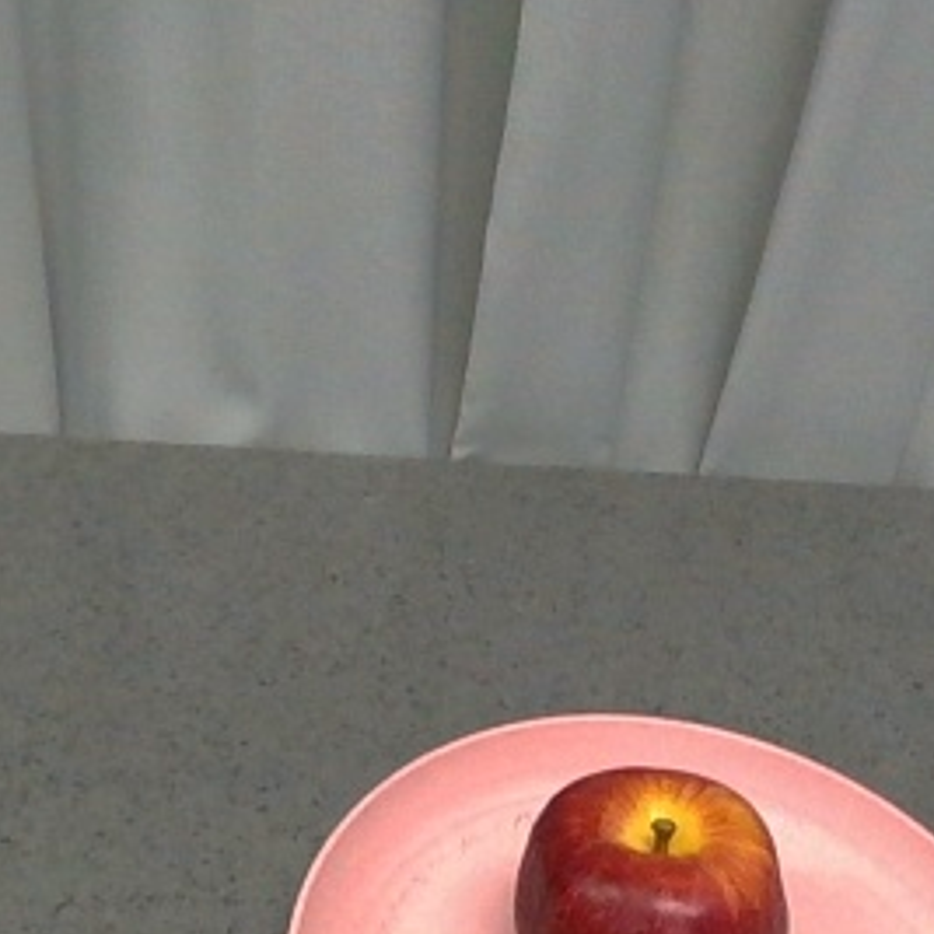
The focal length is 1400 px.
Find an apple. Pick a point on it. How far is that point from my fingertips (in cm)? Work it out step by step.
Where the fingertips would meet: at (503, 802), depth ~ 10.2 cm
Apple: at (648, 904), depth ~ 36.6 cm
Ahead = object depth - fingertip depth = 36.6 - 10.2 = 26.4 cm
Right of the fingertips ~ 6.5 cm
Down from the fingertips ~ 7.5 cm
Total distance = sqrt(ahead**2 + right**2 + down**2) = sqrt(26.4**2 + 6.5**2 + 7.5**2) = 28.2 cm
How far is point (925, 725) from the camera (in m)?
0.55
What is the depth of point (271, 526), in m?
0.65
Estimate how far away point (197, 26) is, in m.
0.60
